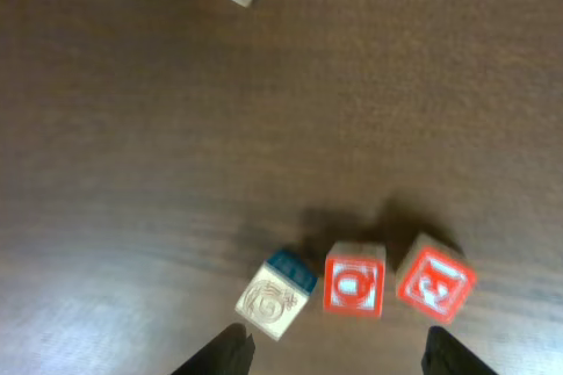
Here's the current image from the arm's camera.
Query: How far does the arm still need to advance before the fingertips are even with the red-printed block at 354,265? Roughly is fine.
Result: 0.09 meters
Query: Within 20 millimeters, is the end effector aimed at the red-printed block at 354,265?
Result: no
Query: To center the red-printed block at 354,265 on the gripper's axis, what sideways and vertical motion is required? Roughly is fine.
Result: 0.01 meters to the right, 0.03 meters down
